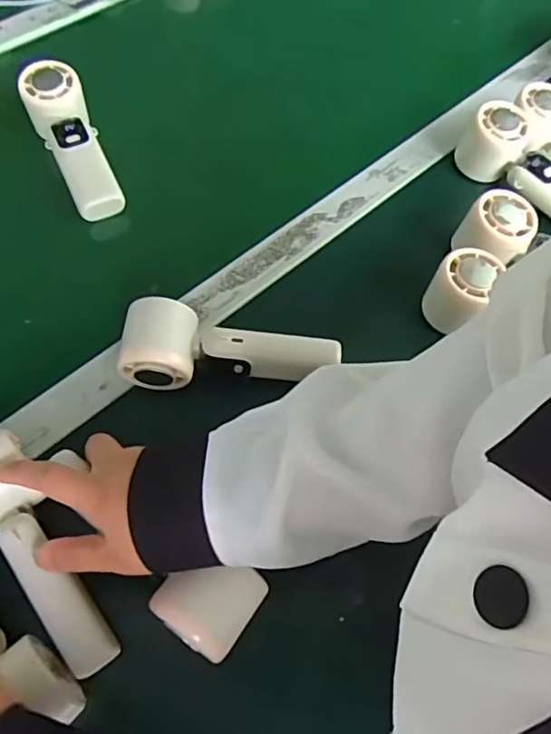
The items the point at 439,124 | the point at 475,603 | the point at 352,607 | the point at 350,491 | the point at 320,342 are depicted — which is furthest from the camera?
the point at 439,124

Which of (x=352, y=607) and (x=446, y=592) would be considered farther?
(x=352, y=607)

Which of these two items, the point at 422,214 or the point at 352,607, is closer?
the point at 352,607

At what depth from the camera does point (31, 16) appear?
0.679 m

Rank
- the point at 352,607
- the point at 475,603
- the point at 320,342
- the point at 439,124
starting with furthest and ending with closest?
1. the point at 439,124
2. the point at 320,342
3. the point at 352,607
4. the point at 475,603

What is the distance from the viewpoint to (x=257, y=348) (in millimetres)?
431

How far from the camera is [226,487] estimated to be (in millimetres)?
311

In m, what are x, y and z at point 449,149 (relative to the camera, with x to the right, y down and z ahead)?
(0.183, -0.229, 0.605)

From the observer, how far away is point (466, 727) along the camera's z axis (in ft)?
0.510

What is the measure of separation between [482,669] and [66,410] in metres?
0.359

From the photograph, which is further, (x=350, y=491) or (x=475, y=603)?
(x=350, y=491)

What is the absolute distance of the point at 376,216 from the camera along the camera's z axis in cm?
55.5

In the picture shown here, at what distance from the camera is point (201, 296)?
50.3 cm

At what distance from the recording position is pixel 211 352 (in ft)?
1.402

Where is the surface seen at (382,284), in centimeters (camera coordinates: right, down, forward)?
(9.9, -7.7, 53.2)

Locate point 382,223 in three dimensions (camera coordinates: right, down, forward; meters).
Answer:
(0.103, -0.137, 0.550)

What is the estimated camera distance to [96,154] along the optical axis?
1.776 ft

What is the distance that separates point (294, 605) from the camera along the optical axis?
391mm

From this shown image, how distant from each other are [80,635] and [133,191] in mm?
1278

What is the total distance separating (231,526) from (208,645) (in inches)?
3.47

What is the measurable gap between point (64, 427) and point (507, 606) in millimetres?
348

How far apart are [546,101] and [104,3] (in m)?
0.522

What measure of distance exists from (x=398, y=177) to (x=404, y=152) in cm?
3.0
